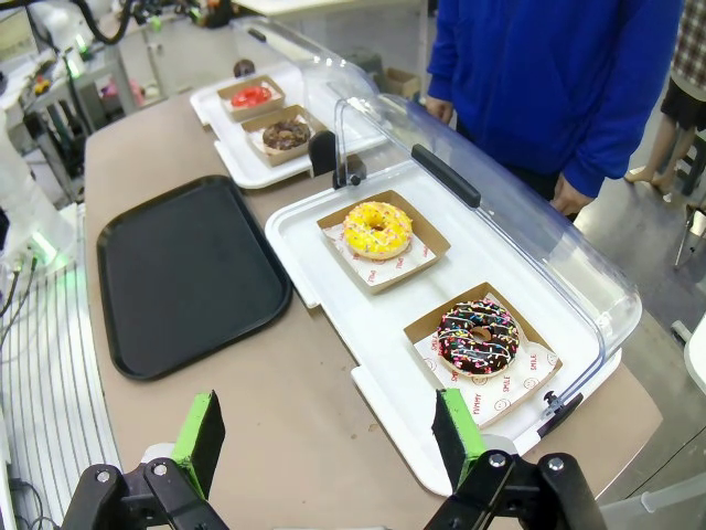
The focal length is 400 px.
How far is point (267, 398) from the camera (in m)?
0.430
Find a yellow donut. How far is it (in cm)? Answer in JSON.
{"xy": [376, 226], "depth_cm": 54.6}
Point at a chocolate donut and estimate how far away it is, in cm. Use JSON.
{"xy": [285, 135], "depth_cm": 71.0}
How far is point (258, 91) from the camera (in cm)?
82.0
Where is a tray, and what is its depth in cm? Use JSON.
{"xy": [192, 276], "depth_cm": 54.5}
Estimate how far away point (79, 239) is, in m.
0.817
